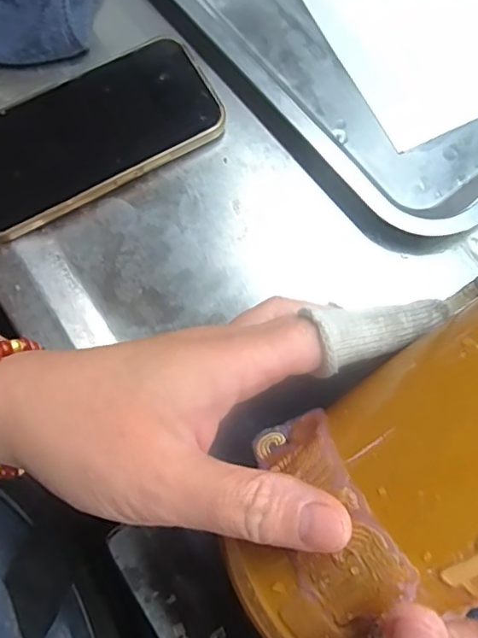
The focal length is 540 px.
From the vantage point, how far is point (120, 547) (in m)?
0.264

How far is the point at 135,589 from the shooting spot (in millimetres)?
260

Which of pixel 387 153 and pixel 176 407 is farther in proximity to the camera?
pixel 387 153

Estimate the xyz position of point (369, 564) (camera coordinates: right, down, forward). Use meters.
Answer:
(0.040, 0.076, 0.165)

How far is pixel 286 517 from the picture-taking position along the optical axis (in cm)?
15.9

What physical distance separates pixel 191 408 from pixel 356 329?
0.066m

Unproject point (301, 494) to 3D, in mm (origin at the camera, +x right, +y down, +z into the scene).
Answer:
(19, 53, 162)

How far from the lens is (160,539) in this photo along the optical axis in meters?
0.268

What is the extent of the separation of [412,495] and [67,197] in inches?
9.63

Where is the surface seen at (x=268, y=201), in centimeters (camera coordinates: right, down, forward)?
(1.8, -7.1, 32.9)

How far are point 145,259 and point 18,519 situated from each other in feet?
0.534

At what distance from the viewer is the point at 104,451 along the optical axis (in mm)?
169

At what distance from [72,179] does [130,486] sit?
0.672 feet

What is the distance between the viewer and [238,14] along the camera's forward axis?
35.5 centimetres

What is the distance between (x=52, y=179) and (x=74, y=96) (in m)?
0.057

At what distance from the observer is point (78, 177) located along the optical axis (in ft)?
1.024

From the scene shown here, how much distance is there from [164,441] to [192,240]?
0.563 ft

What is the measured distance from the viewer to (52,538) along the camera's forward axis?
30.0 centimetres

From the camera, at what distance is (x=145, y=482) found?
0.165 m
